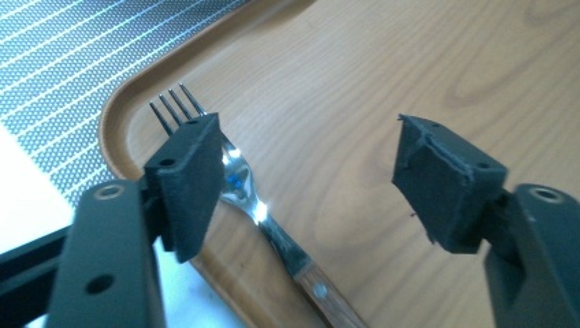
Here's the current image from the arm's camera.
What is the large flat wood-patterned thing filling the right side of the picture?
A wooden-looking tray
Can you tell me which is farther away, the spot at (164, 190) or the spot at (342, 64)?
spot at (342, 64)
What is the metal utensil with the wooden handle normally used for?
Eating food
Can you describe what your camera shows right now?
A metal fork with a wooden handle lies on a brown wood-grain tray, with two dark gripper fingers in front of it and a patterned surface at the upper left.
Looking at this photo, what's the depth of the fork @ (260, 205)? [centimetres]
14.8
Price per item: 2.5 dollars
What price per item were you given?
2.5 dollars
